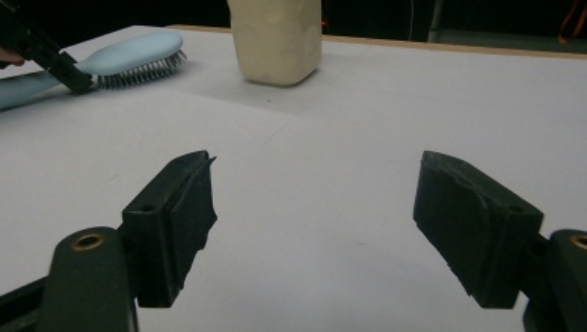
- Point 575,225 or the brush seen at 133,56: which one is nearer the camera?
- Point 575,225.
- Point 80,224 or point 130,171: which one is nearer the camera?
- Point 80,224.
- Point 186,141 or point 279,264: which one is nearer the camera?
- Point 279,264.
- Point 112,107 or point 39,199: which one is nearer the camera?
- Point 39,199.
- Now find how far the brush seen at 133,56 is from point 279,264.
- 33 cm.
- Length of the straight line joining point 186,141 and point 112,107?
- 13 cm.
